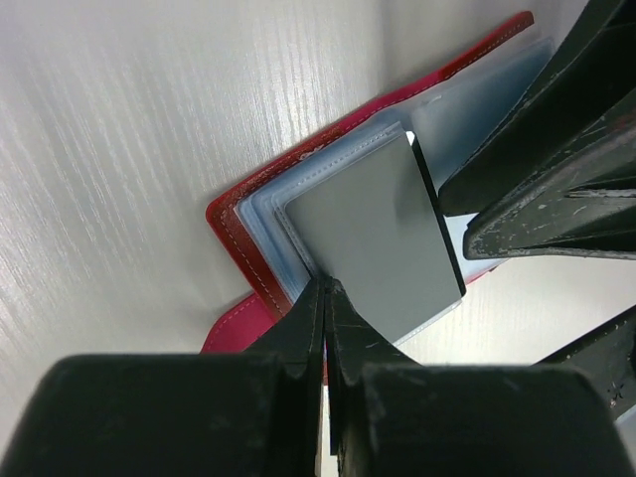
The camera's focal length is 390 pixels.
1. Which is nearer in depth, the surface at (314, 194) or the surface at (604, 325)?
The surface at (314, 194).
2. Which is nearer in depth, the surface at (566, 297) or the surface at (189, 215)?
The surface at (189, 215).
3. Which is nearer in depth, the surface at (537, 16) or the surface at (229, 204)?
The surface at (229, 204).
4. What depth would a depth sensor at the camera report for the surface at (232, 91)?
~12.4 cm.
